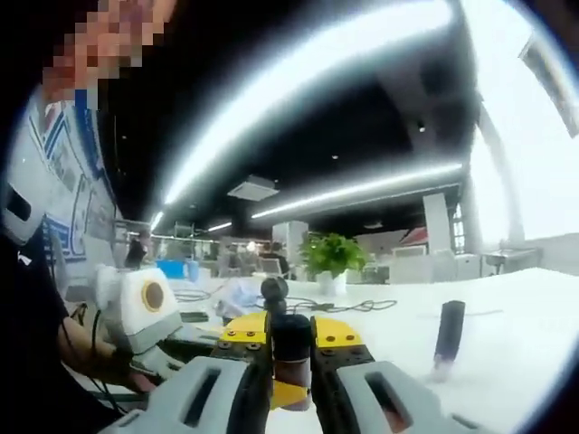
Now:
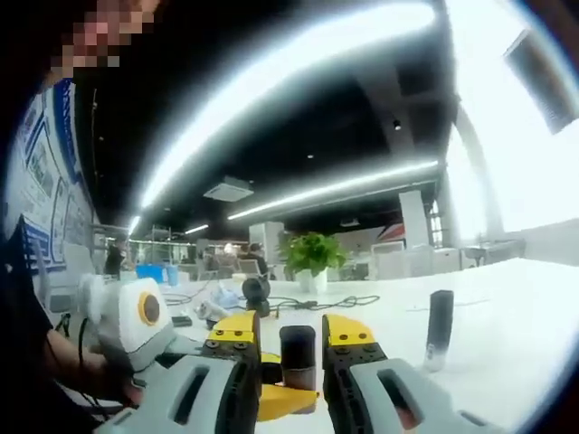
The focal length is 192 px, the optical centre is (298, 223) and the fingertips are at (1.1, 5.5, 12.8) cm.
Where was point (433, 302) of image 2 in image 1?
[444, 312]
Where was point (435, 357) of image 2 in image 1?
[441, 368]
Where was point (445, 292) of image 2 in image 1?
[457, 303]
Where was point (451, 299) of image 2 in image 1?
[462, 310]
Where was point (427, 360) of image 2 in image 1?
[433, 370]
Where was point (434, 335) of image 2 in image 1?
[442, 346]
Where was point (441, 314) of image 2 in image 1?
[451, 324]
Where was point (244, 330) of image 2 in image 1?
[257, 331]
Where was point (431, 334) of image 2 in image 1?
[439, 344]
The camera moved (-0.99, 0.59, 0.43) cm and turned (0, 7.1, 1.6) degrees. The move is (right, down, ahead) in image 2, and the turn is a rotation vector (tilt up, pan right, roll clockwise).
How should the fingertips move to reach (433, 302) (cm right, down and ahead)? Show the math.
In image 1: (444, 312)
Lens distortion: too large to triangulate
Depth by eye ≈ 19.5 cm
Right of the camera ≈ 18.3 cm
Down from the camera ≈ 10.8 cm
From the fingertips = (right, down, depth) - fingertips = (18.3, 10.8, 19.5) - (1.1, 5.5, 12.8) = (17.2, 5.3, 6.7) cm
Would the fingertips close on that exact spot? no
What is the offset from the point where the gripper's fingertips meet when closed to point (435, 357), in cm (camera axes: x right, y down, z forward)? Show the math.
In image 1: (441, 368)
Lens distortion: too large to triangulate
Depth by eye ≈ 17.0 cm
Right of the camera ≈ 19.9 cm
Down from the camera ≈ 19.6 cm
From the fingertips = (right, down, depth) - fingertips = (19.9, 19.6, 17.0) - (1.1, 5.5, 12.8) = (18.8, 14.1, 4.2) cm
Would the fingertips close on that exact spot? no
